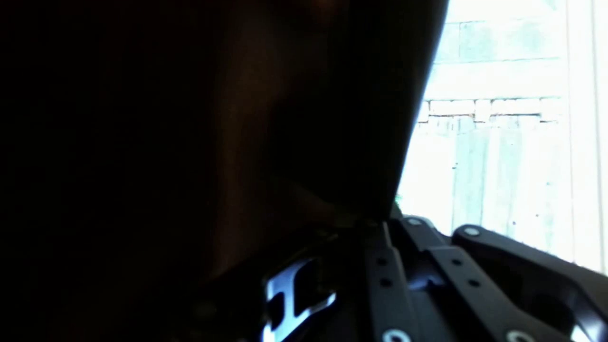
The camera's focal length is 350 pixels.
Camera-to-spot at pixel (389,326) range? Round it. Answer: I'd say 0.07 m.
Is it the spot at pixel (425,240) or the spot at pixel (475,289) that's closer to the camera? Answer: The spot at pixel (475,289) is closest.
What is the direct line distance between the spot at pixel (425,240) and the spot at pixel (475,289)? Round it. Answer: About 0.03 m, straight-line.
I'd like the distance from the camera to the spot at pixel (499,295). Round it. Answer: It's 0.08 m away.
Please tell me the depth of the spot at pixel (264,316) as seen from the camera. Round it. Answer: Approximately 0.09 m.
